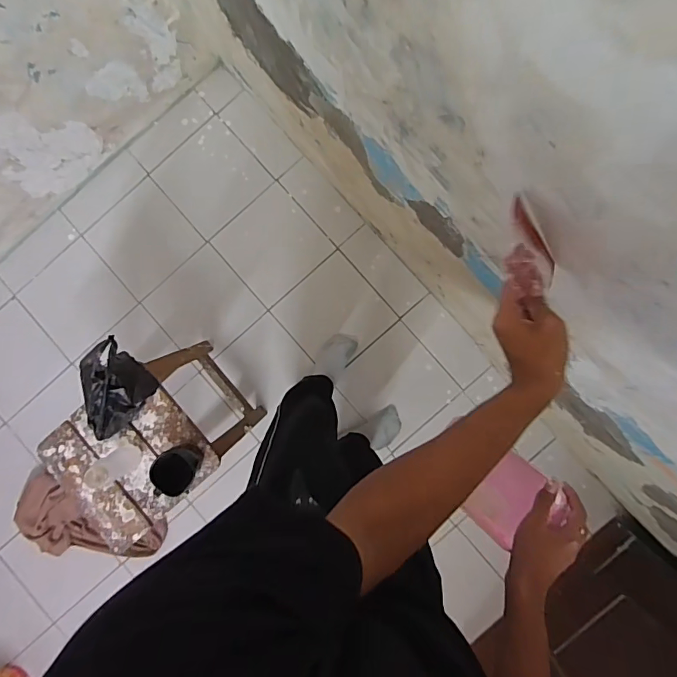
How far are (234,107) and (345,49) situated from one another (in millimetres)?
973

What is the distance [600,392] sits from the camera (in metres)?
0.82

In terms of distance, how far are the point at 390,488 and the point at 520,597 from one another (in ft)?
0.72

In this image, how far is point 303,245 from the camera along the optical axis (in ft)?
4.81

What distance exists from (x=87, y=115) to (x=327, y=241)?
774 mm

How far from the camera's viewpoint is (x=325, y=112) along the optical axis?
88.7cm

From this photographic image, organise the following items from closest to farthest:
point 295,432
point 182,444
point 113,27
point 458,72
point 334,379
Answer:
point 458,72 → point 295,432 → point 182,444 → point 113,27 → point 334,379

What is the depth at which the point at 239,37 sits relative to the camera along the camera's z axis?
0.98 metres

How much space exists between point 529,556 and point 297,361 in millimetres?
982

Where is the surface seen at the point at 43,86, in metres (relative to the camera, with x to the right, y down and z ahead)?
(-0.721, -0.617, 1.054)

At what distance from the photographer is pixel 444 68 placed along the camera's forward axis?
455 millimetres

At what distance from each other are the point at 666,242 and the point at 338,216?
1.14 meters

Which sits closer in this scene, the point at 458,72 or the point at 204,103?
the point at 458,72

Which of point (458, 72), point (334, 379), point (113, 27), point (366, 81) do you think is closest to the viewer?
point (458, 72)

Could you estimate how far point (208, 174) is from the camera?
1.46m

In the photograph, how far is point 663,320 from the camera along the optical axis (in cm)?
47.8

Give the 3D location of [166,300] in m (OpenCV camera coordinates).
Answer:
(-0.566, -0.128, 1.475)

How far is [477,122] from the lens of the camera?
18.80 inches

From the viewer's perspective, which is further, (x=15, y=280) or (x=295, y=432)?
(x=15, y=280)

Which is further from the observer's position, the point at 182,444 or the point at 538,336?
the point at 182,444

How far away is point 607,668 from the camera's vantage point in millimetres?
1109

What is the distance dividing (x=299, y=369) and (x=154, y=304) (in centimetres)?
52.4

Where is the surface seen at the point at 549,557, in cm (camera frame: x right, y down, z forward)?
(24.5, 25.3, 55.3)
